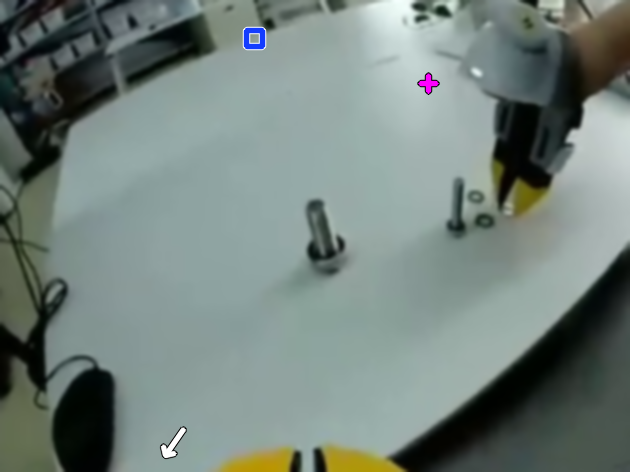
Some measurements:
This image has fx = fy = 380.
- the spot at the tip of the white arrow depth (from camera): 24 cm
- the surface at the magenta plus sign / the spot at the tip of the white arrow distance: 64 cm
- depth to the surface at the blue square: 112 cm
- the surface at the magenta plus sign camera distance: 60 cm
